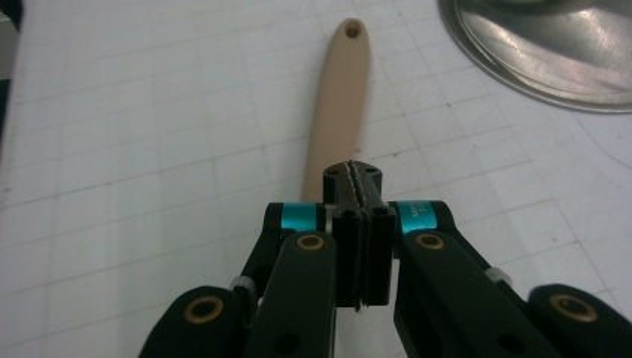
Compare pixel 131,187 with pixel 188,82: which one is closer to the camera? The closer one is pixel 131,187.
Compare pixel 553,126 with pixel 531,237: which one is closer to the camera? The closer one is pixel 531,237.
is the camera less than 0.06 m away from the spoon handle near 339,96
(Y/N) N.
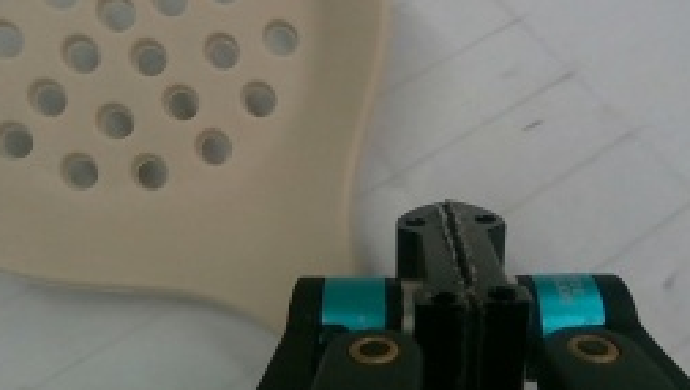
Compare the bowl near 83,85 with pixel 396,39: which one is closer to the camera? The closer one is the bowl near 83,85.
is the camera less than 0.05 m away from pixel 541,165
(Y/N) N.
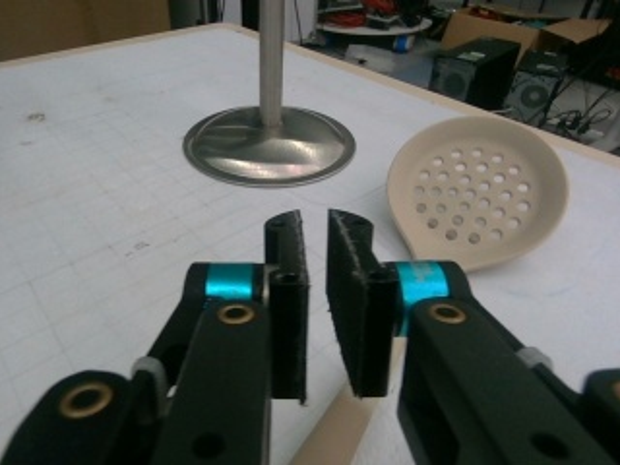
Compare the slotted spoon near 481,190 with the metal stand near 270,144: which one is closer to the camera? The closer one is the slotted spoon.
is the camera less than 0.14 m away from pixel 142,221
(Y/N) N.
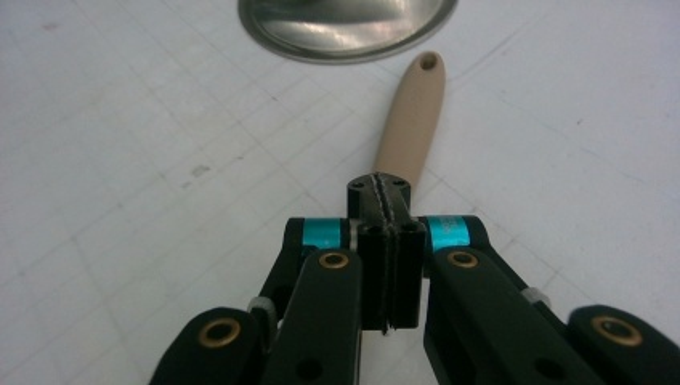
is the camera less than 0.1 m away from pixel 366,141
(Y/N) N.
